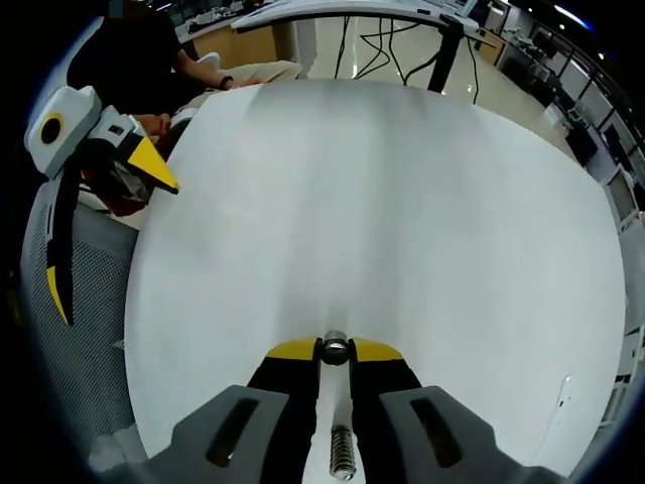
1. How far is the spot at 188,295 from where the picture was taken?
~6.2 inches
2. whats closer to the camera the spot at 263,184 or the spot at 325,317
the spot at 325,317
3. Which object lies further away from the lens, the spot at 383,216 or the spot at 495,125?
the spot at 495,125
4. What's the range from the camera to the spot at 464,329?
~5.7 inches
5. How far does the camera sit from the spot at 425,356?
~5.5 inches
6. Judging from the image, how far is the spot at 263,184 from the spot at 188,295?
~5.0 inches
